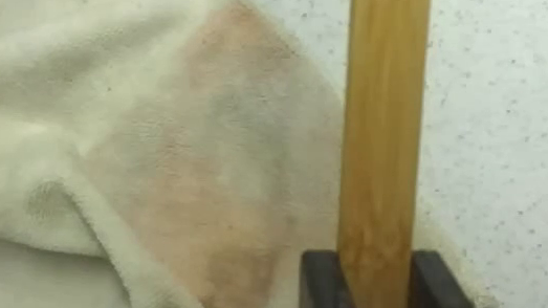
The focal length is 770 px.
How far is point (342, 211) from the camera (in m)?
0.164
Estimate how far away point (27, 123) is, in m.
0.333
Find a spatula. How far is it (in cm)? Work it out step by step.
Pixel: (391, 34)
Edge pixels: (346, 103), (421, 109)
Apparent size = √((421 - 346)² + (109 - 103)²) = 75 px
Actual size ≈ 1.5 cm
Depth = focal length · actual size / apparent size = 770 · 1.5 / 75 = 15.4 cm
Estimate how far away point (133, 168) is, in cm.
33.0
